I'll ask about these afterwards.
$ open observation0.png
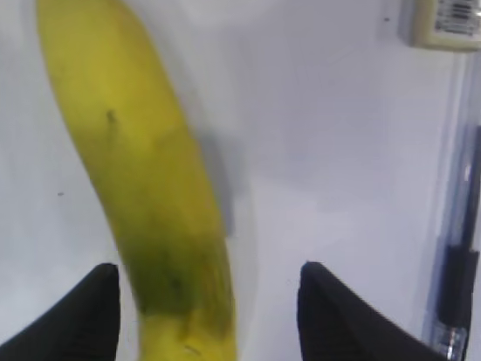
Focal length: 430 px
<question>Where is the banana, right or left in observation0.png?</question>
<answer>left</answer>
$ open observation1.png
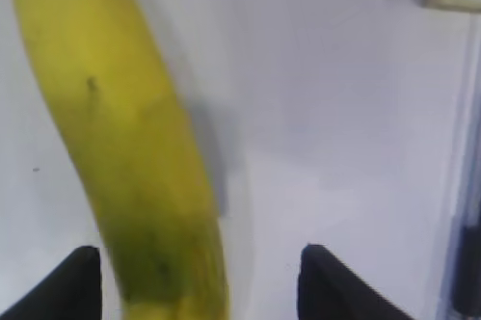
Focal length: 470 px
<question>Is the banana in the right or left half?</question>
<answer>left</answer>
